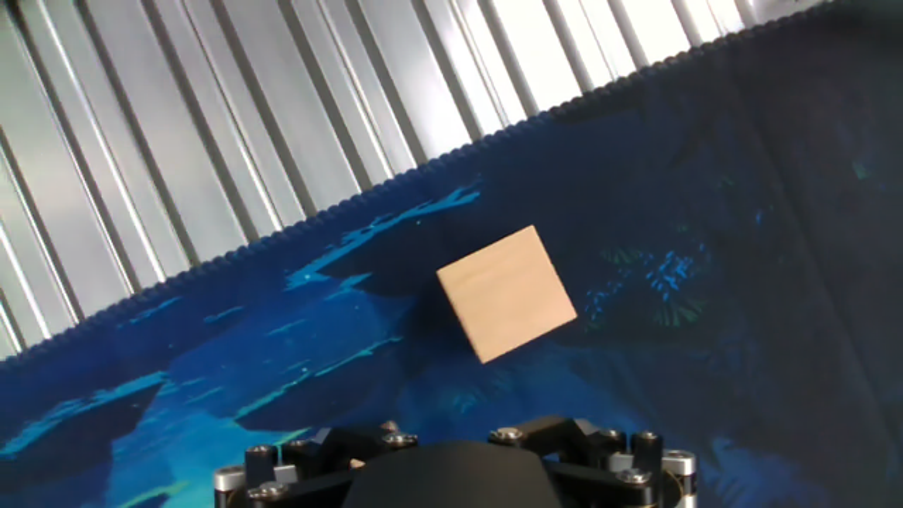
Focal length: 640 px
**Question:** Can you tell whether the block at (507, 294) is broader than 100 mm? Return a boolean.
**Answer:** false

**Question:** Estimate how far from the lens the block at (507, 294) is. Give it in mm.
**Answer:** 361 mm

